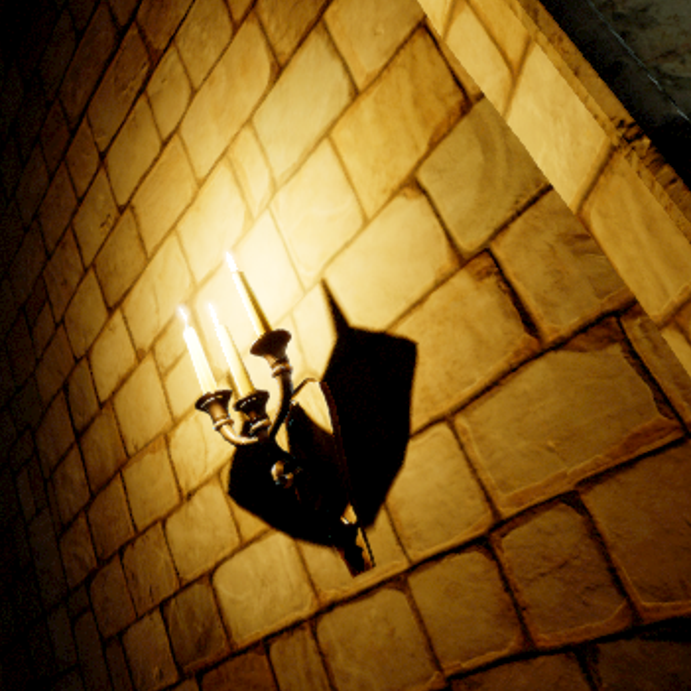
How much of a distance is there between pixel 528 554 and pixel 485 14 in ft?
4.28

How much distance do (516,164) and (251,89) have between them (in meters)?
1.17

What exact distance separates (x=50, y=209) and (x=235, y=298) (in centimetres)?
176

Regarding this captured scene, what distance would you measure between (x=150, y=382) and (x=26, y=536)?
1.70 meters

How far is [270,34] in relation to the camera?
2374 millimetres

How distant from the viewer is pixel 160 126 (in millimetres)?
2842

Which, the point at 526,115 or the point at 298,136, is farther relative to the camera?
the point at 298,136

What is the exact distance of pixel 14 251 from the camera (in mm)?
3916

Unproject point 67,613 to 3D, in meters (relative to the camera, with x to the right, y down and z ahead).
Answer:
(-1.52, 1.47, 3.23)

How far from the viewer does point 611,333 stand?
1464 millimetres

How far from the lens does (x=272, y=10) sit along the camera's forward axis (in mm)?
2377

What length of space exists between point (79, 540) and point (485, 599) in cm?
240

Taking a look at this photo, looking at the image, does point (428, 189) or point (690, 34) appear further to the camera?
point (428, 189)

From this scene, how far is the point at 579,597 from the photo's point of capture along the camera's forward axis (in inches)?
56.2

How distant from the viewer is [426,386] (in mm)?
1781

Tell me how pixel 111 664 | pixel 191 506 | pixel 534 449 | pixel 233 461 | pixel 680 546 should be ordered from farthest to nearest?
pixel 111 664 > pixel 191 506 > pixel 233 461 > pixel 534 449 > pixel 680 546

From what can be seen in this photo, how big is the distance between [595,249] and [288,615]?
58.9 inches

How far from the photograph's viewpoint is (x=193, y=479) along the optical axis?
8.21ft

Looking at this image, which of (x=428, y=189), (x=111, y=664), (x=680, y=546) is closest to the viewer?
(x=680, y=546)

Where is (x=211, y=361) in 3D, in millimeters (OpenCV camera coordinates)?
(-526, 77, 2472)

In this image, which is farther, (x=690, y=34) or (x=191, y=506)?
(x=191, y=506)

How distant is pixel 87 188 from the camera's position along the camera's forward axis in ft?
10.8

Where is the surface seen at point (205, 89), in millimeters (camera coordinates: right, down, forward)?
(-546, -961, 2628)
